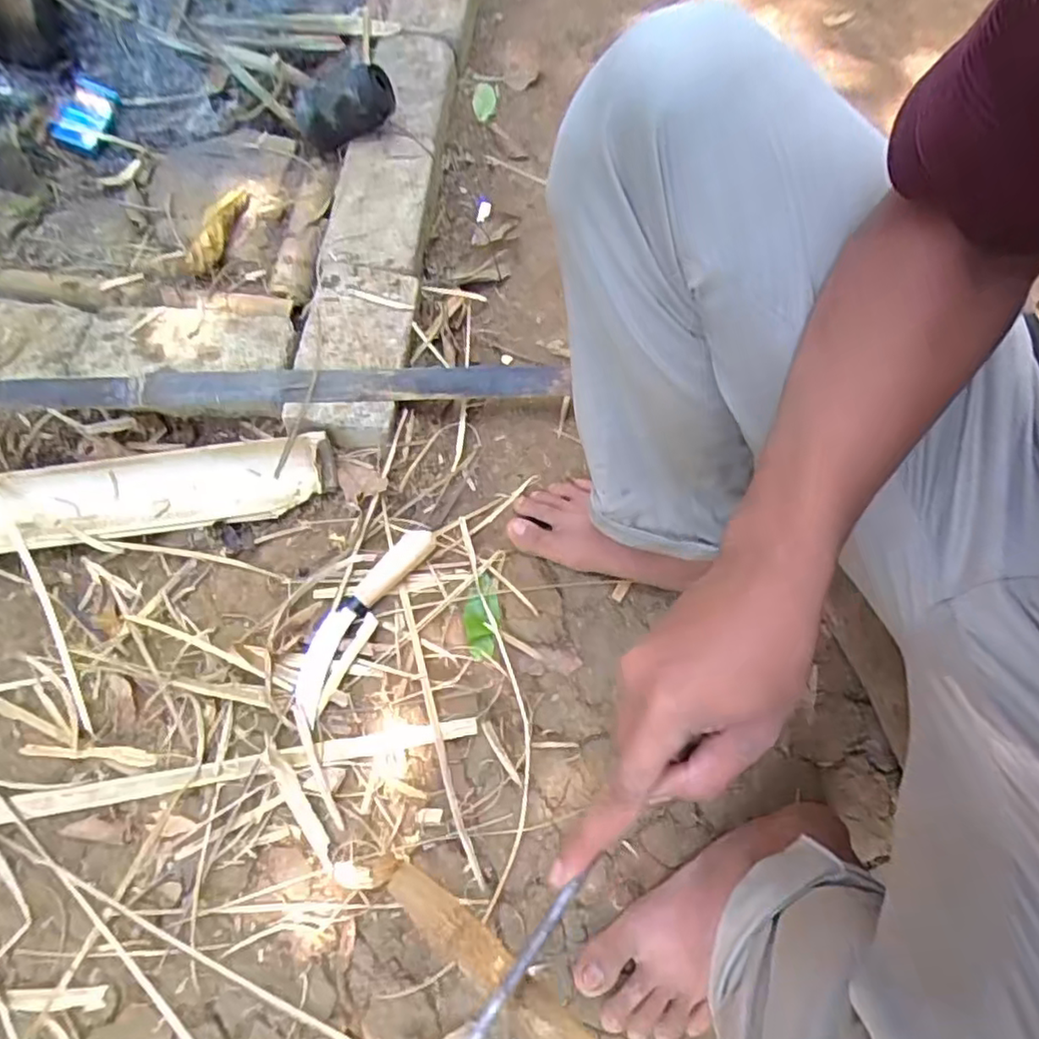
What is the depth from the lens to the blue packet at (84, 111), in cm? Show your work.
Edges: (101, 83), (69, 148)
Physical size across the line of sight ≈ 10.9 cm
Size in pixels = sqrt((101 - 69)^2 + (148 - 83)^2) = 72 px
Focal length ≈ 660 px
Depth = focal length * physical size / size in pixels = 660 * 10.9 / 72 = 99.9 cm
